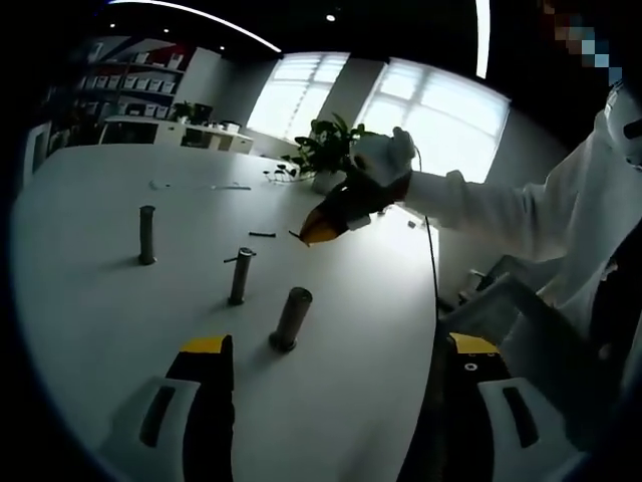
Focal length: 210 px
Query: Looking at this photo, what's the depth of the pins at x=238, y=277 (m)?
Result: 0.190 m.
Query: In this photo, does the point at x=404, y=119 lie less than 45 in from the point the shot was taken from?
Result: No.
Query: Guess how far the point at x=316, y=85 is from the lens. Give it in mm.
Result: 2756 mm.
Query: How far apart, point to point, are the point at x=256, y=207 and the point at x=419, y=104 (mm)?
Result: 2640 mm.
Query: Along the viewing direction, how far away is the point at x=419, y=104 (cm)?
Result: 207.7 cm.
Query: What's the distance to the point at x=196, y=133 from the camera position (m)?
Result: 2.979 m.
